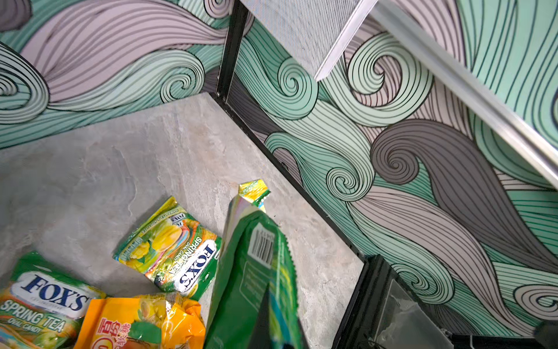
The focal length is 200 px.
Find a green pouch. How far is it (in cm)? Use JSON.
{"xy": [171, 249], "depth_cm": 35.8}
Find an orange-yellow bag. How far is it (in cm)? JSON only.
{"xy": [154, 321], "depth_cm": 28.4}
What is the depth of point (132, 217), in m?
0.392
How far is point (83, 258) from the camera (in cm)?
33.4
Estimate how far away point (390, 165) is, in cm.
47.7
